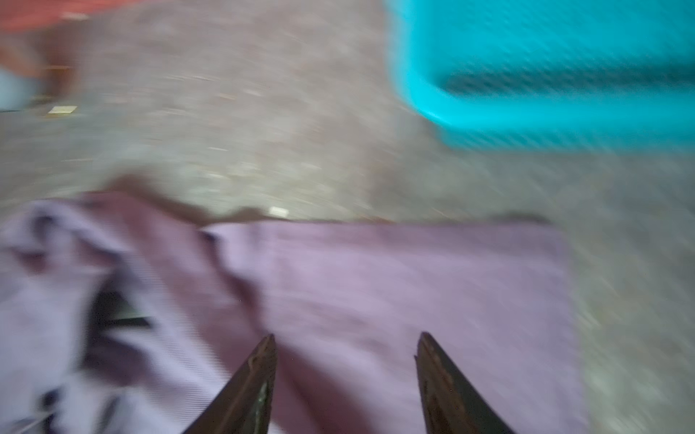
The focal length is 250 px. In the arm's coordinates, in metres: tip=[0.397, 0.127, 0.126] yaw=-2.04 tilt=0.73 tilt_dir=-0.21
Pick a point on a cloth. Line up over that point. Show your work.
Cloth: at (346, 288)
Going straight down, the gripper lands at: (371, 309)
Offset right in the image: about -0.021 m
Offset up in the image: about 0.015 m
Image right, in the arm's axes = (cos(yaw), sin(yaw)) = (cos(-2.04), sin(-2.04)) = (-0.452, -0.892)
Image up, in the arm's axes = (-sin(yaw), cos(yaw)) = (0.892, -0.452)
Move = offset right * image right + offset up * image up = -0.021 * (-0.452, -0.892) + 0.015 * (0.892, -0.452) = (0.023, 0.012) m
Goal = tip + move = (0.397, 0.127) + (0.023, 0.012) = (0.420, 0.139) m
Distance to move = sqrt(0.023^2 + 0.012^2) = 0.026 m
Lined up to begin with (within 0.02 m)? 0.026 >= 0.02, so no
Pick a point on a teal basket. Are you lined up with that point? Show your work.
Teal basket: at (522, 74)
Going straight down, the gripper lands at: (371, 309)
Offset right in the image: about 0.136 m
Offset up in the image: about 0.181 m
Image right, in the arm's axes = (cos(yaw), sin(yaw)) = (cos(-2.04), sin(-2.04)) = (-0.452, -0.892)
Image up, in the arm's axes = (-sin(yaw), cos(yaw)) = (0.892, -0.452)
Move = offset right * image right + offset up * image up = 0.136 * (-0.452, -0.892) + 0.181 * (0.892, -0.452) = (0.100, -0.203) m
Goal = tip + move = (0.397, 0.127) + (0.100, -0.203) = (0.497, -0.076) m
Distance to move = sqrt(0.100^2 + (-0.203)^2) = 0.226 m
Lined up (within 0.02 m)? 0.226 >= 0.02, so no
